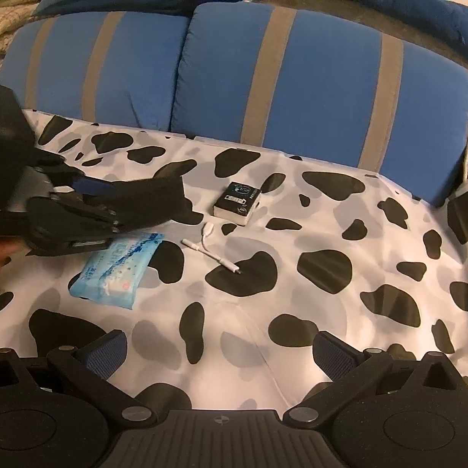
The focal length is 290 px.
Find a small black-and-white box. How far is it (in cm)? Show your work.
Pixel: (237, 203)
Endpoints: (219, 196), (253, 208)
Size in pixels = sqrt((253 - 219)**2 + (208 - 196)**2) = 36 px
Physical size ~ 5.3 cm
Depth = focal length * physical size / size in pixels = 290 * 5.3 / 36 = 42.7 cm
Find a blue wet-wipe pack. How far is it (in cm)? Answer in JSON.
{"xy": [119, 270], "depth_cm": 30.0}
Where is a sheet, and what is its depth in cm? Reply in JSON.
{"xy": [339, 304], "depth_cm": 29.6}
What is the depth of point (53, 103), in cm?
53.3
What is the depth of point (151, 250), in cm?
33.2
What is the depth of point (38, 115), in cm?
54.9
